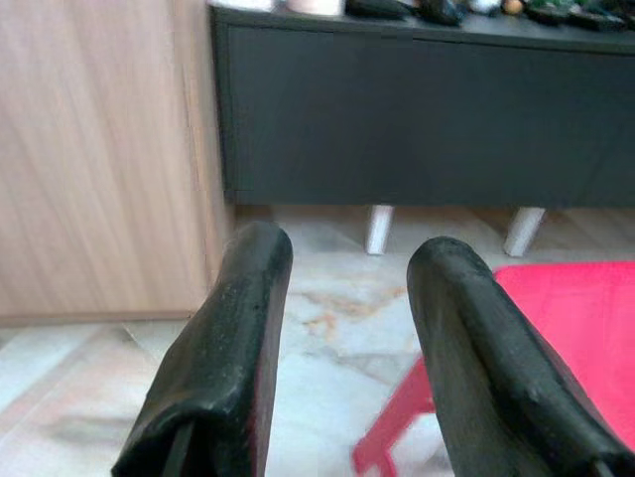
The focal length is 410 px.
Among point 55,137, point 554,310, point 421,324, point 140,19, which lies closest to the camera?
point 421,324

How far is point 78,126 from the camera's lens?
52.6 cm

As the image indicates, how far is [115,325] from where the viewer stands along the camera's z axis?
0.837 metres

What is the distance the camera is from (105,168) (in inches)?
22.30

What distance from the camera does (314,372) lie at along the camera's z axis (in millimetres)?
793

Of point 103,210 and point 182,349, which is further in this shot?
point 103,210

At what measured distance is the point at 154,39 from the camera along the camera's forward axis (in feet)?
1.539

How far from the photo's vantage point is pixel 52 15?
445 mm

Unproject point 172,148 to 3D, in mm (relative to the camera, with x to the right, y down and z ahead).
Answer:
(-203, -122, 558)

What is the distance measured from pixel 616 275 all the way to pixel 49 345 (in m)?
0.925

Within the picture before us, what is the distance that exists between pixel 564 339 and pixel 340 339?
592 millimetres

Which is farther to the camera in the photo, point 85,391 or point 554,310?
point 85,391

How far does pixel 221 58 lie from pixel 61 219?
1.160 ft

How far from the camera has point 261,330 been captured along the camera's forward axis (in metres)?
0.065

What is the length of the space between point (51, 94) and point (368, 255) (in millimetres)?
787

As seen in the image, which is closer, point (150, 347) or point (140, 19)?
point (140, 19)

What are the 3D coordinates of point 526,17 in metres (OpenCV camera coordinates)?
(0.459, -0.483, 0.883)

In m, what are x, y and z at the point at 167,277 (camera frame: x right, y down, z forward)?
(-0.267, 0.073, 0.710)

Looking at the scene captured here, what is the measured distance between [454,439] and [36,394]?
85.7 centimetres

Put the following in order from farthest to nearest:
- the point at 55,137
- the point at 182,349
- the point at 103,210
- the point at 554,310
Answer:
the point at 103,210, the point at 55,137, the point at 554,310, the point at 182,349

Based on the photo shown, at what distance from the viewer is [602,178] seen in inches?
35.43

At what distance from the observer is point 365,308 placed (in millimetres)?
939

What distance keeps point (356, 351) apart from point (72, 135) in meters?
0.630
